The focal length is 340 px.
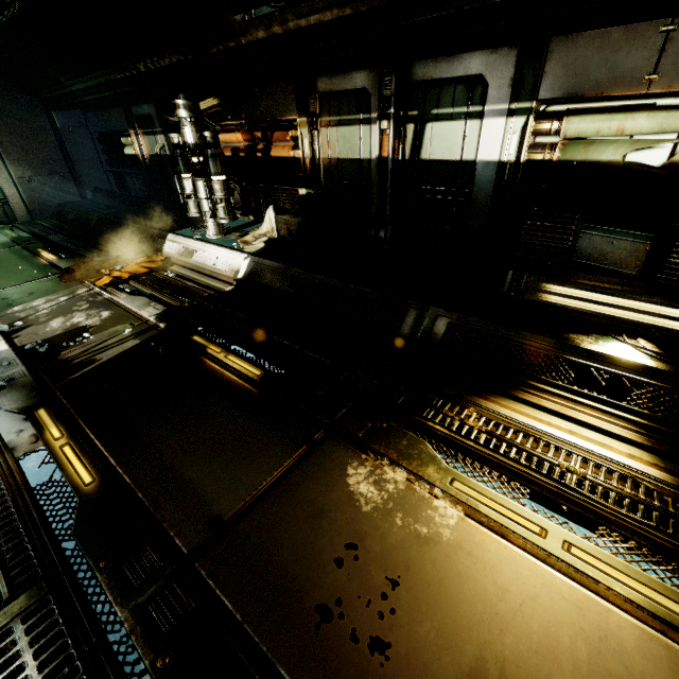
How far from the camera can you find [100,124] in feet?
37.1

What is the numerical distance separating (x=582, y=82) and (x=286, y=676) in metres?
5.83

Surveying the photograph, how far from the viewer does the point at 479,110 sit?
4523 mm

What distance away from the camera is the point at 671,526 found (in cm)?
224

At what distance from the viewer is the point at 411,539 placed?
7.41 ft

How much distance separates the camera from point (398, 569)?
211cm

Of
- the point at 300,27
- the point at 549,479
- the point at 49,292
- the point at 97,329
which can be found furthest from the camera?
the point at 49,292

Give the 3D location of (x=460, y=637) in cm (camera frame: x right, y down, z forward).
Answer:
(65, 160, 182)

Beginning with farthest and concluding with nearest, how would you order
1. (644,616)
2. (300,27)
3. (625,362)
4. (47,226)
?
1. (47,226)
2. (300,27)
3. (625,362)
4. (644,616)

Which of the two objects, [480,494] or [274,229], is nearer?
[480,494]

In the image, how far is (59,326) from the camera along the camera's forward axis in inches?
199

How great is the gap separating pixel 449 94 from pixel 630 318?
12.0 ft

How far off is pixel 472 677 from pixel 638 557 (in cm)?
417

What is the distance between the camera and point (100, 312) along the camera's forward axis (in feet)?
17.7

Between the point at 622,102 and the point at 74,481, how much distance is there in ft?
21.6

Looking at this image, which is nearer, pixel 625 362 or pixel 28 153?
pixel 625 362

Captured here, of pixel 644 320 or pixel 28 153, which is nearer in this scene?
pixel 644 320

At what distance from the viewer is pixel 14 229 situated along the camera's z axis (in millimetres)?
11016

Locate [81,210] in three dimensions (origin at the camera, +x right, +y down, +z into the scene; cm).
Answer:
(-817, -408, 1074)

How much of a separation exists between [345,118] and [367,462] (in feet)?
18.4

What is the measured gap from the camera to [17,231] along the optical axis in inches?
423

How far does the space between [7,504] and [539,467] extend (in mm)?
4107

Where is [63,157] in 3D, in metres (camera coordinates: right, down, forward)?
(-9.57, -6.30, 11.76)
